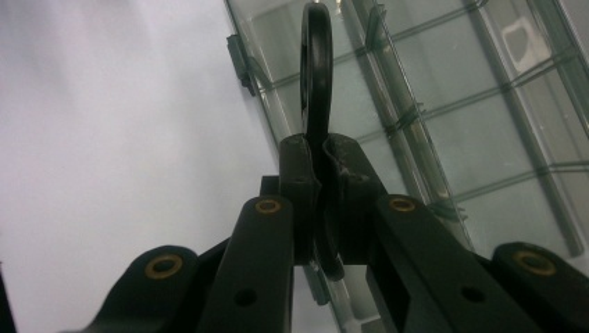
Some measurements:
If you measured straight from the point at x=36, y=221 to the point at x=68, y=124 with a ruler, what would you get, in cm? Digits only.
7.0
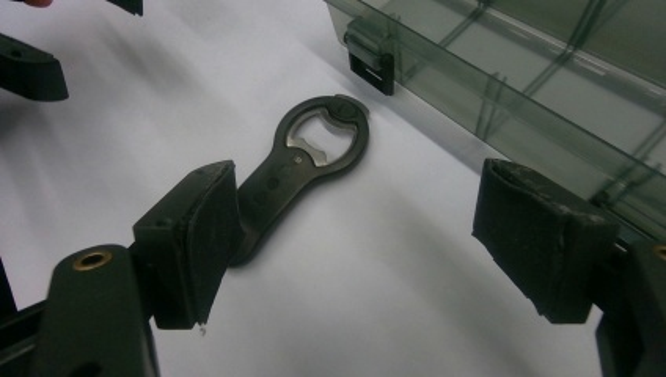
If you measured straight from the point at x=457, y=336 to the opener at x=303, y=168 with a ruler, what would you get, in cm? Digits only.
9.2
